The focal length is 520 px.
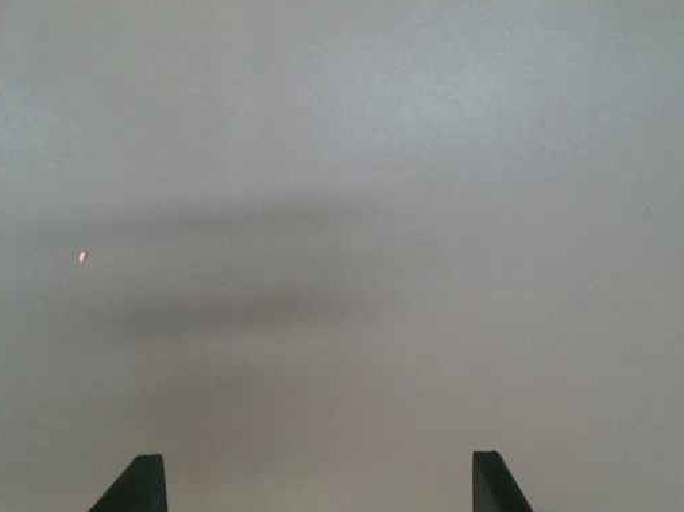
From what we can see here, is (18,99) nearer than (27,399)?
Yes

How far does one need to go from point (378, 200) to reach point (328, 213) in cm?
5.9

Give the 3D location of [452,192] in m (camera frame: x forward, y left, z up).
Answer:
(0.589, -0.125, 0.072)

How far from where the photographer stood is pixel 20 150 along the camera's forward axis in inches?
23.54

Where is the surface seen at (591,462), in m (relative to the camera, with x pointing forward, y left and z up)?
(0.650, -0.320, -0.265)

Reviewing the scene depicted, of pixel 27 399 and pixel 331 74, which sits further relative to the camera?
pixel 27 399

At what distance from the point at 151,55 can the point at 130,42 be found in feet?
0.086

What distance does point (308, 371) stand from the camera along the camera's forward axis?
2.096 ft

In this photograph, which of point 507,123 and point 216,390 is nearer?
point 507,123

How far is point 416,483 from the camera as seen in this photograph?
26.13 inches

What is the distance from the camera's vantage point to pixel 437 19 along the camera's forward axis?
0.553 meters

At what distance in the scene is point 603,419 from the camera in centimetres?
63.8

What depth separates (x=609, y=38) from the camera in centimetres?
55.0

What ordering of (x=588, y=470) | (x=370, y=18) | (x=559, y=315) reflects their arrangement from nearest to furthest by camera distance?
1. (x=370, y=18)
2. (x=559, y=315)
3. (x=588, y=470)

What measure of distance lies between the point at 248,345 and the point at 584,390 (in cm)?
41.7

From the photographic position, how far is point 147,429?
0.664 meters

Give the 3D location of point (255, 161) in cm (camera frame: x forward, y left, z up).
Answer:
(59.1, 9.6, 10.6)

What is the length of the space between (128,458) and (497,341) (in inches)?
19.41

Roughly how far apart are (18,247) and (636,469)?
2.666 feet

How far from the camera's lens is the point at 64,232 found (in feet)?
2.019

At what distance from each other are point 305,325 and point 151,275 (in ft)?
0.628

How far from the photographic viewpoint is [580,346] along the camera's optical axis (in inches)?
24.42

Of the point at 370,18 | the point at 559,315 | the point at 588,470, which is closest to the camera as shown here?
the point at 370,18
